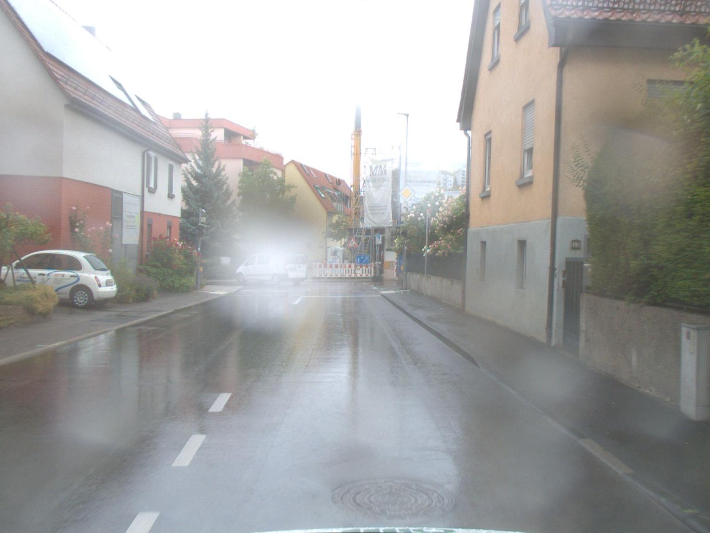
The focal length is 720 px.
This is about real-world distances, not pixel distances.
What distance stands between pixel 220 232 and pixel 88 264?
33.3 metres

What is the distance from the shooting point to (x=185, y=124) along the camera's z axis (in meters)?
63.9

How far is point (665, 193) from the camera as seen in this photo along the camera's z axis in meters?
7.40

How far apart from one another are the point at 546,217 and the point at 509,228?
2.48 meters

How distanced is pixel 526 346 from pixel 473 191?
7.98m

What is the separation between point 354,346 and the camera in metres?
51.1

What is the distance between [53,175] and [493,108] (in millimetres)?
13892

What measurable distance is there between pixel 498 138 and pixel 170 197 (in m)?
23.0

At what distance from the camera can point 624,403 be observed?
7489mm

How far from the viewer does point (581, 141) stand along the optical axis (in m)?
11.6

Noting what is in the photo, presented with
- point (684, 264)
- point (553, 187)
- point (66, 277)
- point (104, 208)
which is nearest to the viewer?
point (684, 264)

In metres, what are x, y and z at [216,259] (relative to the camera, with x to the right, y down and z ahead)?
(-10.25, -0.52, 53.14)

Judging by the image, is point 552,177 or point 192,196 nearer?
point 552,177

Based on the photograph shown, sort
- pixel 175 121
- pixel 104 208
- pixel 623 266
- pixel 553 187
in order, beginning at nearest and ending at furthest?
pixel 623 266 < pixel 553 187 < pixel 104 208 < pixel 175 121

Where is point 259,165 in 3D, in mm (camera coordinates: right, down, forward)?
(-8910, -8947, 66952)

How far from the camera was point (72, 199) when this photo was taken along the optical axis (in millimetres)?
23244

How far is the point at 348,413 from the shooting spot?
7.12m

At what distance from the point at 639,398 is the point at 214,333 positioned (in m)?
48.5

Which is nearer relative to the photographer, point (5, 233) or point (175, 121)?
point (5, 233)

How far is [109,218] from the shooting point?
27.0m

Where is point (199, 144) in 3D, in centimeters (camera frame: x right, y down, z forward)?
(-1313, -983, 6038)

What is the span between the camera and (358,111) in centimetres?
5856

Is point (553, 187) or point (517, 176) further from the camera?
point (517, 176)
